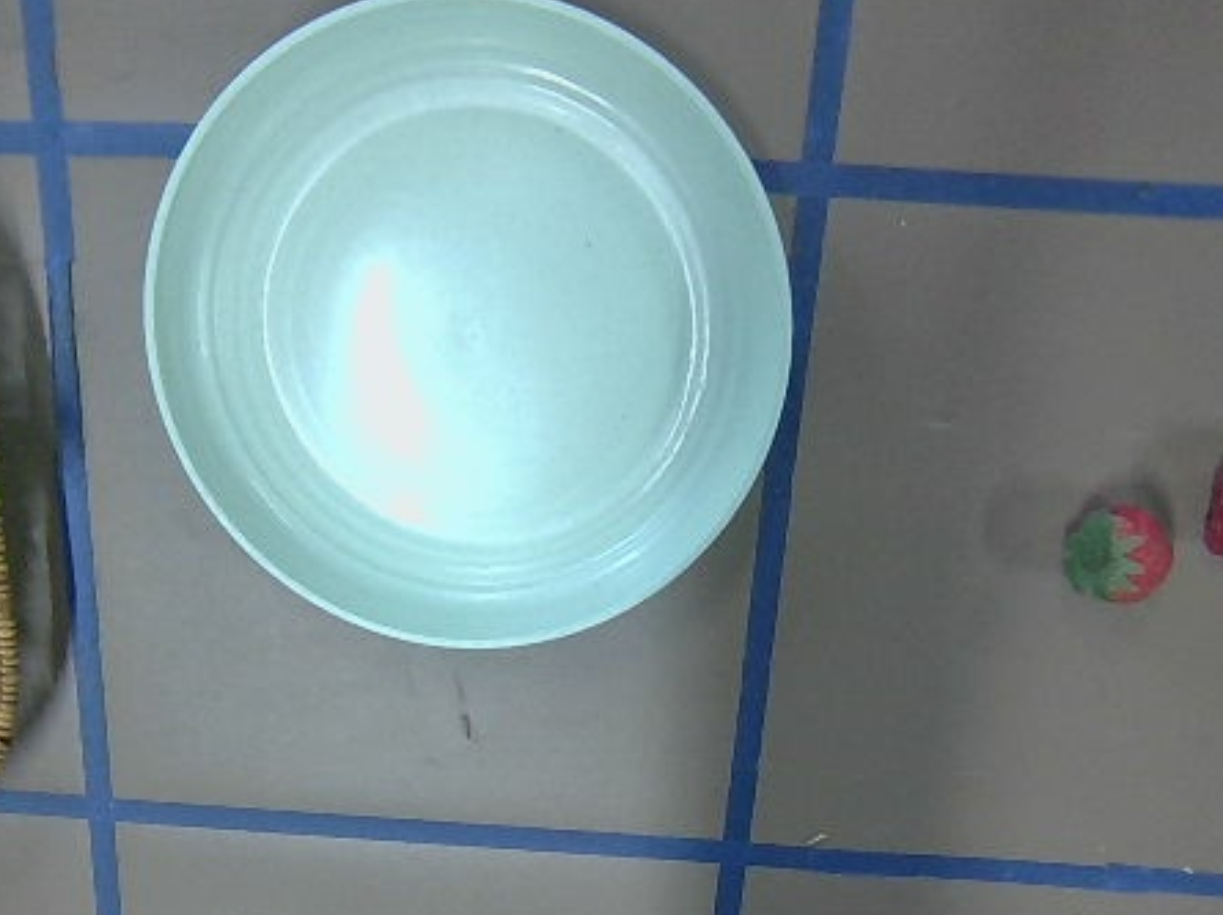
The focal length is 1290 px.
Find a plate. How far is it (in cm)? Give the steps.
Location: (474, 306)
Edges: (147, 317), (790, 317)
Span in pixels = 790 − 147 = 643 px
Physical span ≈ 19.5 cm
Depth = focal length × physical span ÷ span in pixels = 1290 × 19.5 ÷ 643 = 39.1 cm
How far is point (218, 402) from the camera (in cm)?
40.7
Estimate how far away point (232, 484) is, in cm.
41.1
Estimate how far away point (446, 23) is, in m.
0.367
